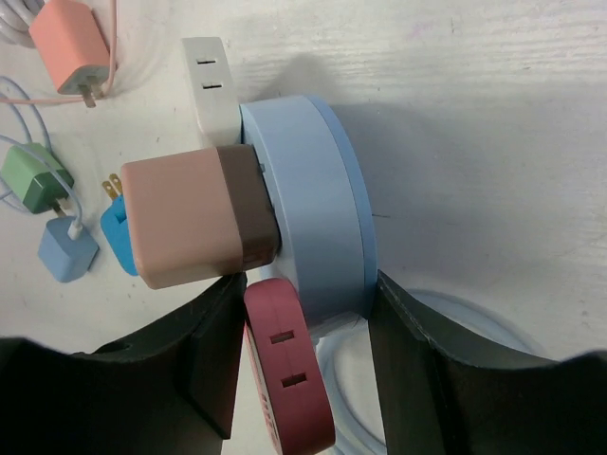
Query: The red outlet lobe at [289, 389] or the white outlet lobe at [213, 80], farther from camera?
Result: white outlet lobe
Query: Quick check: how far is the white outlet lobe at [213, 80] from the pink plug at [181, 223], in centimeters? Leave out the unit.
Result: 6.7
Query: The pink plug at [181, 223]: how wide, in centimeters? Leave out the unit.
Result: 4.5
Query: What's the distance between the round blue socket at [318, 190] and the red outlet lobe at [289, 389], in centimeters? Leave out the unit.
Result: 6.0
